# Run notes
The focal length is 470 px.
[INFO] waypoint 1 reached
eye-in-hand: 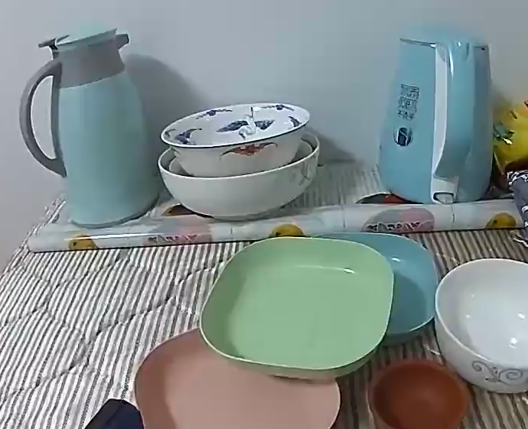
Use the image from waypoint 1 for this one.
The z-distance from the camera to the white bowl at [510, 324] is 353 millimetres.
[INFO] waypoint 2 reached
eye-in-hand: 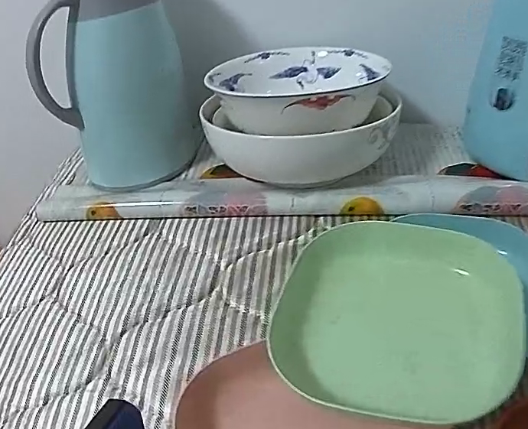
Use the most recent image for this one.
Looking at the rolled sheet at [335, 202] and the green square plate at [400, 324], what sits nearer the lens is the green square plate.
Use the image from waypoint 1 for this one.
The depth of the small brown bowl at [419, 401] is 314 millimetres.
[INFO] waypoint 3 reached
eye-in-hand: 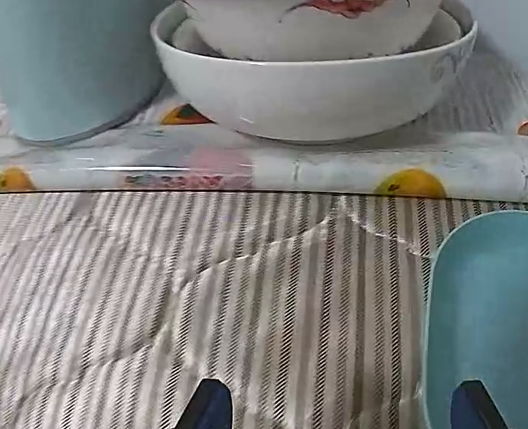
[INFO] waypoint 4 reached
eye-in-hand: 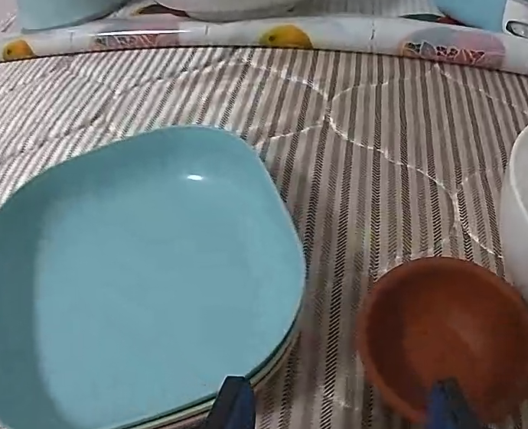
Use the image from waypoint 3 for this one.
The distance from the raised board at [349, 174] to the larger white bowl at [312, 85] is 57 millimetres.
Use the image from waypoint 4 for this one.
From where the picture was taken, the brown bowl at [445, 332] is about 178 millimetres away.
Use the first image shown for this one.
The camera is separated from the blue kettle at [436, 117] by 491 millimetres.
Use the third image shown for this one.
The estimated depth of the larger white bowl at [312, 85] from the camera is 207 millimetres.
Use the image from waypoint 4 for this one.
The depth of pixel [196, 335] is 188 millimetres.
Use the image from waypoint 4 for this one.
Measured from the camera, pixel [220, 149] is 222 millimetres away.
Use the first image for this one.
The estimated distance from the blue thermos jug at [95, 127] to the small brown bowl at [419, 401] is 454 millimetres.
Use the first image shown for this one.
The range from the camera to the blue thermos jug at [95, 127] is 533 millimetres.
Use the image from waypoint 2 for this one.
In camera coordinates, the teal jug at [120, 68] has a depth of 421 millimetres.
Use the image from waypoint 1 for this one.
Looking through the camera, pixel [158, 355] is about 363 millimetres away.
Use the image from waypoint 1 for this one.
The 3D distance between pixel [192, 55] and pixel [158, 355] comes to 421 millimetres.
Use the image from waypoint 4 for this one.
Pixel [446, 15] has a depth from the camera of 372 millimetres.
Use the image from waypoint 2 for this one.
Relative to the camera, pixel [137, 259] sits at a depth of 404 millimetres.
